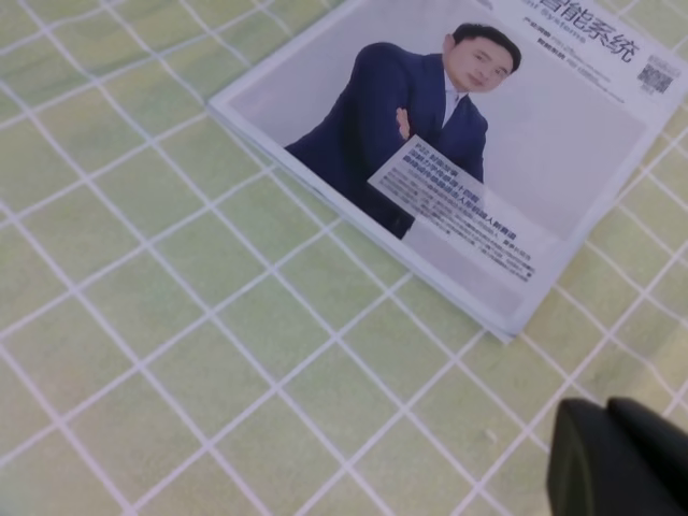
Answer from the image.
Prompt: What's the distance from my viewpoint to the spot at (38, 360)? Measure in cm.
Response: About 28.5 cm.

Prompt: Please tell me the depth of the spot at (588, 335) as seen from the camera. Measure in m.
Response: About 0.354 m.

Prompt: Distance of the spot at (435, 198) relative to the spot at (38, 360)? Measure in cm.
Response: About 22.0 cm.

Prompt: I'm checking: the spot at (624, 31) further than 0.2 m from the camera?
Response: Yes.

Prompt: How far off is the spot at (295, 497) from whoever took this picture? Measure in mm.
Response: About 285 mm.

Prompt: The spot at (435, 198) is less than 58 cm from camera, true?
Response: Yes.

